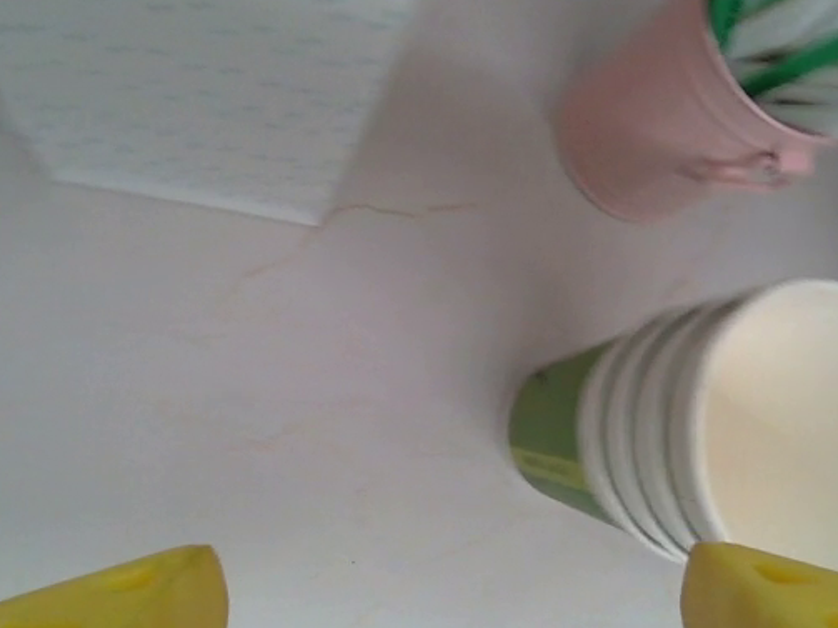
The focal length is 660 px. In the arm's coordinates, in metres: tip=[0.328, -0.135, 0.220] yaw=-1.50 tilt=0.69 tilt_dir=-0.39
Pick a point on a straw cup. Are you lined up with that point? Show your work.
Straw cup: pixel (675, 119)
Where the gripper would land if lowered vertically: (293, 486)
Offset right in the image ~ 0.141 m
Offset up in the image ~ 0.148 m
Image right, in the arm's axes = (cos(yaw), sin(yaw)) = (cos(-1.50), sin(-1.50)) = (0.071, -0.997)
Image up, in the arm's axes = (-sin(yaw), cos(yaw)) = (0.997, 0.071)
Move = offset right * image right + offset up * image up = 0.141 * (0.071, -0.997) + 0.148 * (0.997, 0.071) = (0.158, -0.130) m
Target = tip + move = (0.328, -0.135) + (0.158, -0.130) = (0.486, -0.265) m
Length of the move = sqrt(0.158**2 + (-0.130)**2) = 0.205 m
Lined up (within 0.02 m)? 0.205 >= 0.02, so no
